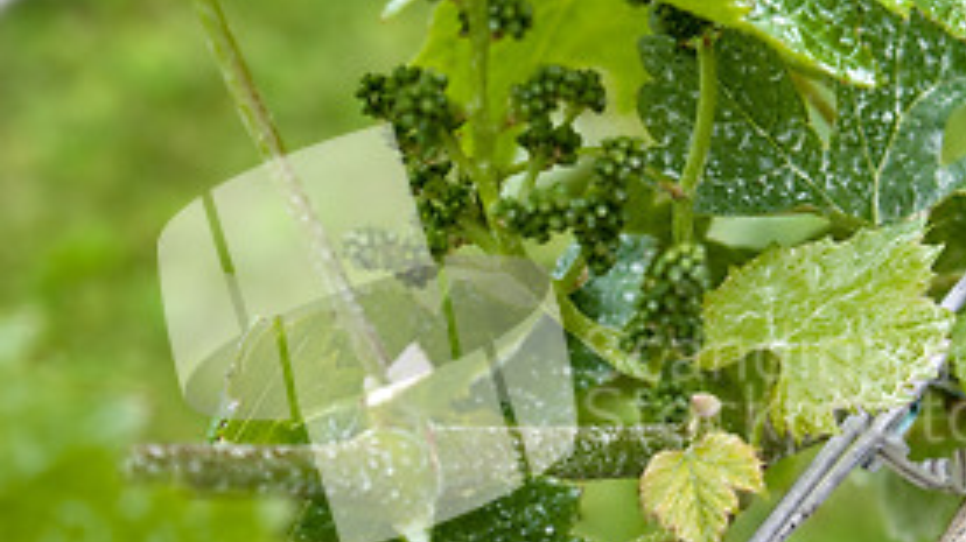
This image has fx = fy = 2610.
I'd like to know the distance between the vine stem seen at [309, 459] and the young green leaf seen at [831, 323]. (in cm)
9.3 cm
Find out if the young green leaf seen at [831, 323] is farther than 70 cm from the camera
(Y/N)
N
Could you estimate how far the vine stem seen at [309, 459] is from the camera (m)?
0.430 m
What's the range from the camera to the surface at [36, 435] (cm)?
35.1 cm
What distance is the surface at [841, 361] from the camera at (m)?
0.446 m
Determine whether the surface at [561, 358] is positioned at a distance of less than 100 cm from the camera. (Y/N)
Y
